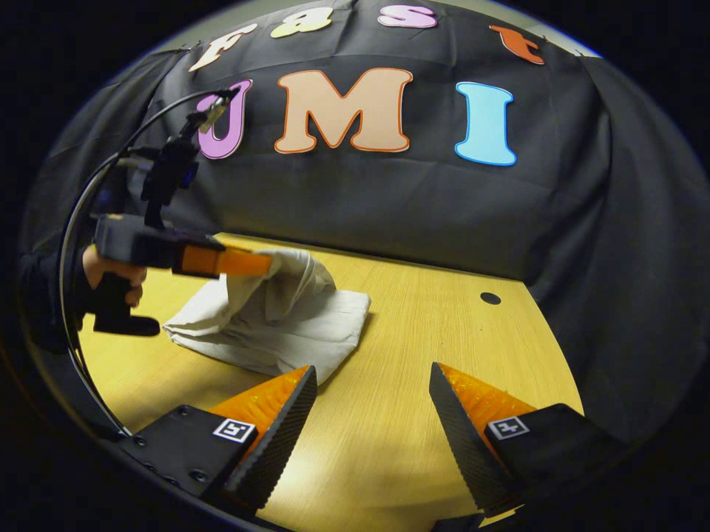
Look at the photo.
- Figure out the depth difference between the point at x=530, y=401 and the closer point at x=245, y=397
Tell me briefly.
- About 12.7 cm.
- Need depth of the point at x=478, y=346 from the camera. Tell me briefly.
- About 35.2 cm.
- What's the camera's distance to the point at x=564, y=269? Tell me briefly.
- Close to 46.5 cm.
